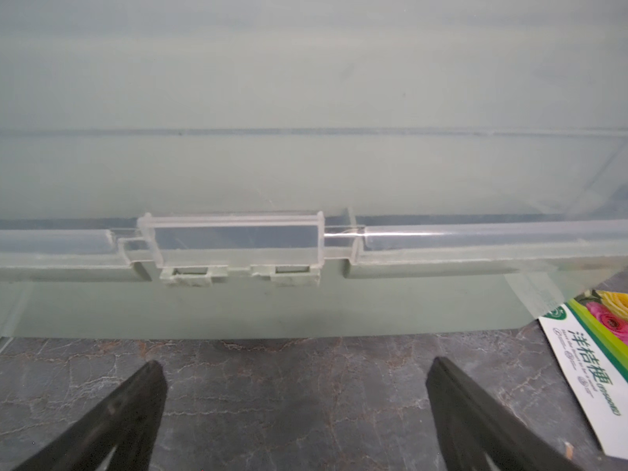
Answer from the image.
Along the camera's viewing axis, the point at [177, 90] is 0.07 metres out.
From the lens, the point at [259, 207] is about 0.11 metres away.
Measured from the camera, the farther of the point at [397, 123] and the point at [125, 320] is the point at [125, 320].
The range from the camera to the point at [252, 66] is 0.06 metres.
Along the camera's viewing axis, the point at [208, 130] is 0.08 metres out.
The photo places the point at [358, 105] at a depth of 0.07 metres.
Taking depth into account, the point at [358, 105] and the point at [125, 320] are 0.18 metres apart.
